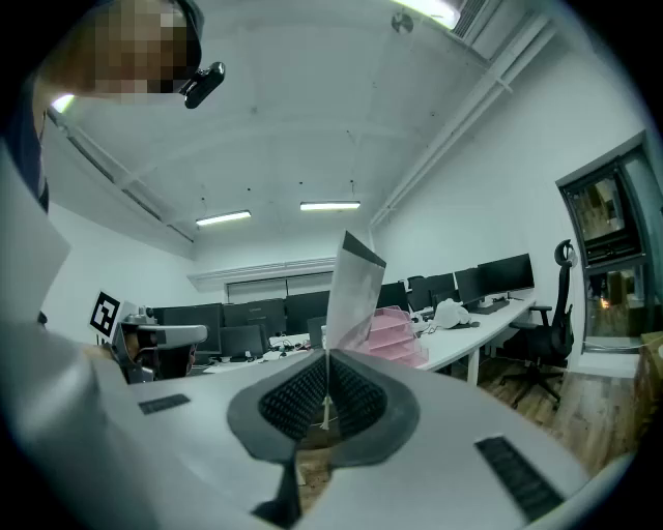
Where along the depth axis is pixel column 467, row 310, counting from the camera (meters)? Format: JSON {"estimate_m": 1.24}
Pixel column 223, row 185 from pixel column 260, row 155, distance (meters)? Format: JSON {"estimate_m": 1.02}
Pixel column 212, row 363 closer than 0.6 m to the lens? Format: JSON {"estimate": false}
What's the z-distance of pixel column 229, row 207 from the camera (meters)? Format: JSON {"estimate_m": 3.03}
Roughly how much farther back than pixel column 260, row 155 is pixel column 223, row 185 (meters)? Format: JSON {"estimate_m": 0.38}
what is distance of pixel column 407, row 212 to the camera
(Unit: meters) Format: JSON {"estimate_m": 3.07}
Depth to pixel column 391, row 289, please. (Unit: meters) Format: JSON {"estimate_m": 1.10}
What is the Euclidean distance between pixel column 467, row 310 and pixel column 229, row 207 (meters)? Format: JSON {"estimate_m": 4.46}
